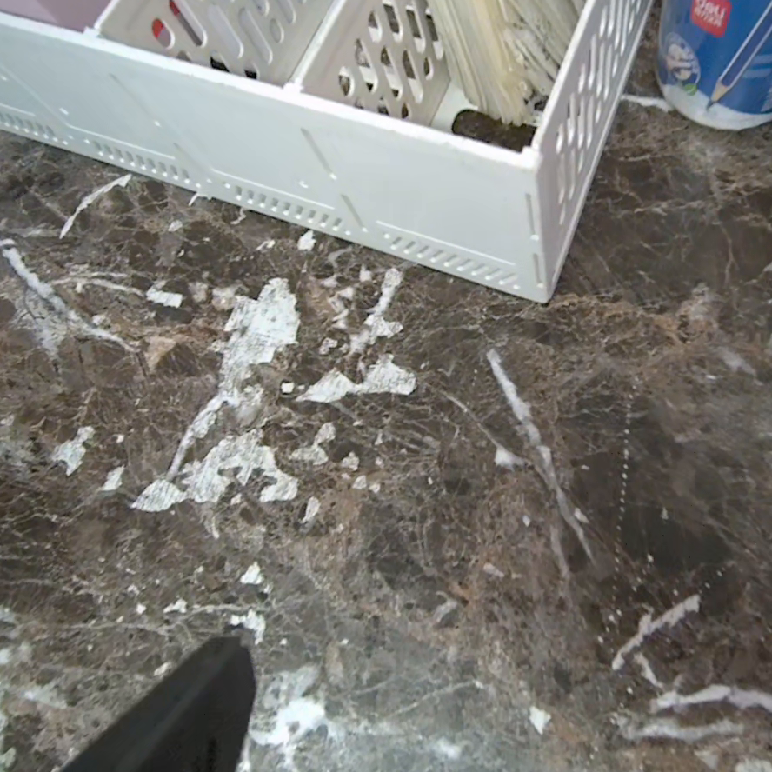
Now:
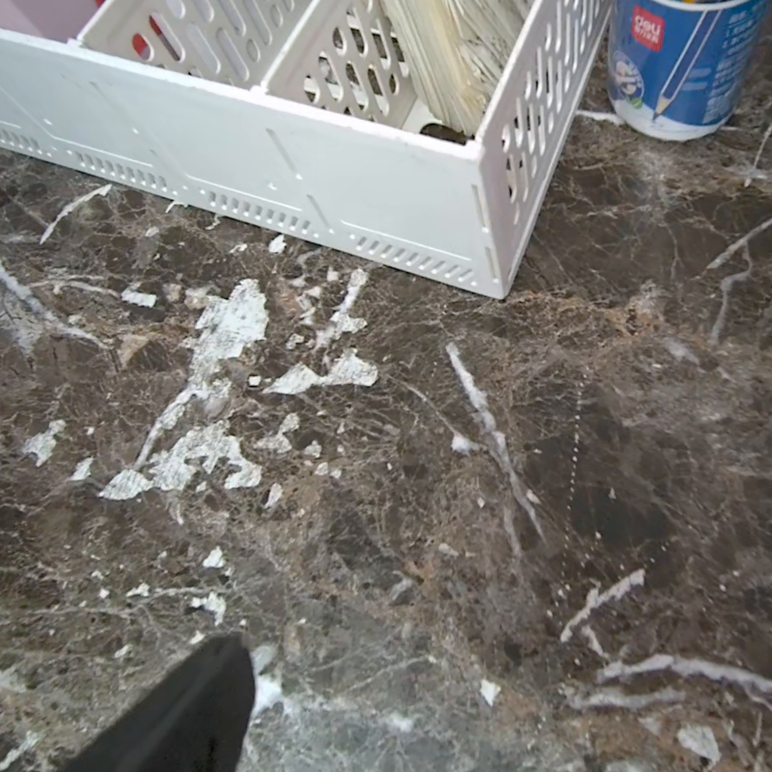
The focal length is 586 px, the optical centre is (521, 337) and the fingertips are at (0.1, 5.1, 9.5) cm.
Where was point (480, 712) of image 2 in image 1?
[529, 740]
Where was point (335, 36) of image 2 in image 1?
[369, 20]
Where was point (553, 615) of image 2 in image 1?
[603, 641]
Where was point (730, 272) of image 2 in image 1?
out of view
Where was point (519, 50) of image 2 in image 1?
[576, 44]
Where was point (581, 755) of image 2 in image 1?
out of view
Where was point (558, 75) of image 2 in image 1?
[608, 61]
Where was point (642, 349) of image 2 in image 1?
[694, 359]
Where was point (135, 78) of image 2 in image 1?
[158, 72]
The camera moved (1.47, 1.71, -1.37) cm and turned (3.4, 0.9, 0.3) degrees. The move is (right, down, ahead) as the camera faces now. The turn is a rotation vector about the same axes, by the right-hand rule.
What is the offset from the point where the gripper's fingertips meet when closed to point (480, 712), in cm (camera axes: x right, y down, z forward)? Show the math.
Match in image 1: (529, 740)
Lens distortion: small
With the camera's turn undone = (529, 740) rotated by (-3.4, -0.9, -0.3) degrees = (522, 793)
Disparity in y = 793 − 712 = 81 px
Pixels from centre = 793 − 337 = 456 px
Depth = (focal length × move down − pixels from centre × move ahead) ÷ disparity = (586 × 1.71 − 456 × (-1.37)) ÷ 81 = (1002.06 − (-624.72)) ÷ 81 = 1626.78 ÷ 81 = 20.1 cm
Right of the camera ≈ -1.4 cm
Down from the camera ≈ 12.1 cm
Offset = (right, down, depth) − fingertips = (-1.4, 12.1, 20.1) − (0.1, 5.1, 9.5) = (-1.5, 7.0, 10.6) cm
If I closed now, would that point be between the fingertips? no
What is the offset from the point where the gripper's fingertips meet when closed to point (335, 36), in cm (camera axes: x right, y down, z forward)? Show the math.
Match in image 1: (369, 20)
Lens distortion: small
With the camera's turn undone = (369, 20) rotated by (-3.4, -0.9, -0.3) degrees = (362, 63)
Disparity in x = 362 − 335 = 27 px
Pixels from centre = 362 − 521 = -159 px
Depth = (focal length × move right − pixels from centre × move ahead) ÷ disparity = (586 × 1.47 − (-159) × (-1.37)) ÷ 27 = (861.42 − 217.83) ÷ 27 = 643.59 ÷ 27 = 23.8 cm
Right of the camera ≈ -7.6 cm
Down from the camera ≈ -11.4 cm
Offset = (right, down, depth) − fingertips = (-7.6, -11.4, 23.8) − (0.1, 5.1, 9.5) = (-7.7, -16.5, 14.3) cm
If I closed now, would that point be between the fingertips? no
